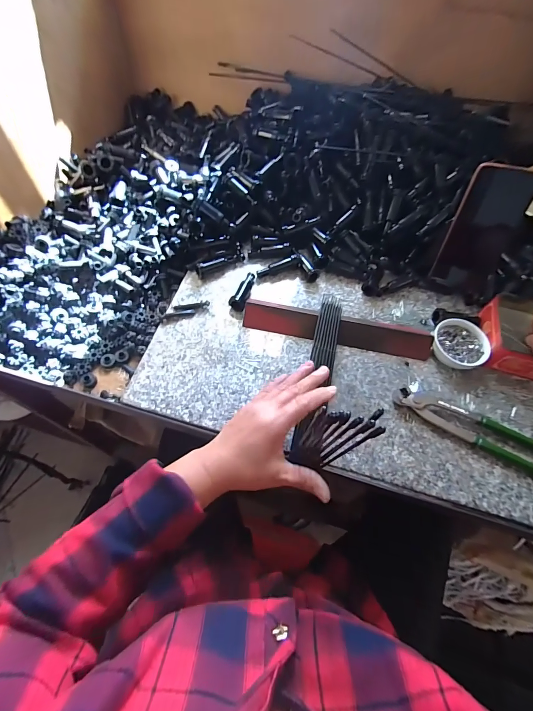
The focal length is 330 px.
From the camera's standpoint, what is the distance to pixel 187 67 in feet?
2.03

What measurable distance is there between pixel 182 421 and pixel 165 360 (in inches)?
3.44

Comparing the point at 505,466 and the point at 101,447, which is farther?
the point at 101,447

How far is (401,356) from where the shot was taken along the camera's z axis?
47.1cm

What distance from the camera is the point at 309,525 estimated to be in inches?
41.36

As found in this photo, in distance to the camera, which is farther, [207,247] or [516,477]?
[207,247]

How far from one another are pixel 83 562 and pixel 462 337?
507 mm

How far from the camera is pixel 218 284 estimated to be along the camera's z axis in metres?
0.51

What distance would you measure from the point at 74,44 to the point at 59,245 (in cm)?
32.6

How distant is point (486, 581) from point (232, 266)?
903 mm

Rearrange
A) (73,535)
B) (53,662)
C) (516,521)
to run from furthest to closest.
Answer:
(516,521)
(73,535)
(53,662)

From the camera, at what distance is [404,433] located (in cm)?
41.7

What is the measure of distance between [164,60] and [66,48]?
0.19m

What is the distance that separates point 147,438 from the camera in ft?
3.03

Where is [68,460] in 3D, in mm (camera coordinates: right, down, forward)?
(-729, 387, 1225)

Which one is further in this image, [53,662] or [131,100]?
[131,100]

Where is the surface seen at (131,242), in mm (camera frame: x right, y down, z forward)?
(-205, -171, 500)

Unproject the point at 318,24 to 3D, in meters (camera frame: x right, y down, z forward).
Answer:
(0.079, -0.503, 0.500)

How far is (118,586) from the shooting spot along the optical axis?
0.28 m

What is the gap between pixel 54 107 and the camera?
50.2 cm

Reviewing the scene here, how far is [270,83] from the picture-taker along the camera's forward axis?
1.942 ft

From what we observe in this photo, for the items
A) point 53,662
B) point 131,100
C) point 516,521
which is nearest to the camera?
point 53,662

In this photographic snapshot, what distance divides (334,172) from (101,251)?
1.287 feet
